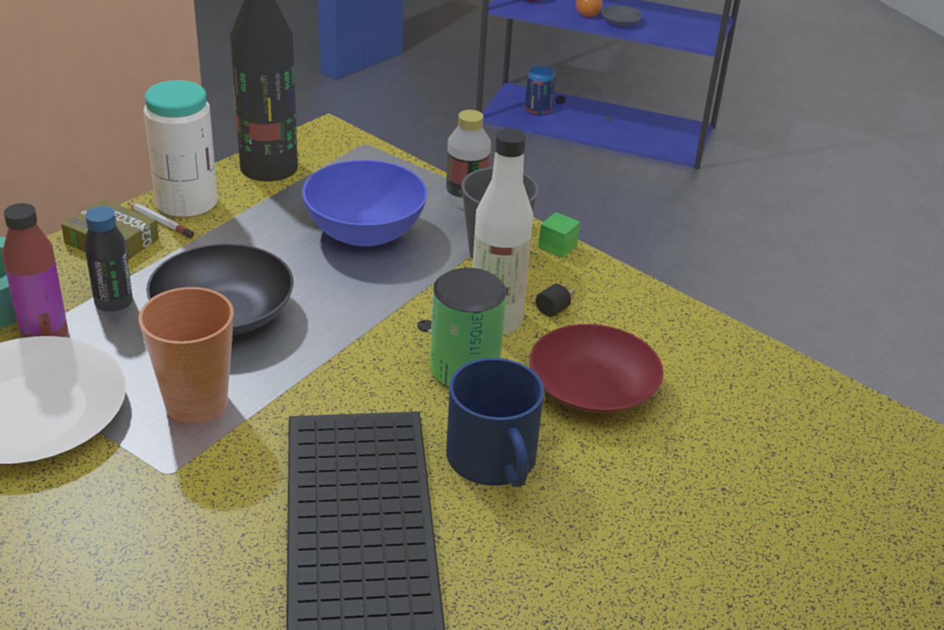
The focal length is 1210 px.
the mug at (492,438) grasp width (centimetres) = 9
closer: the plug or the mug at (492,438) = mug
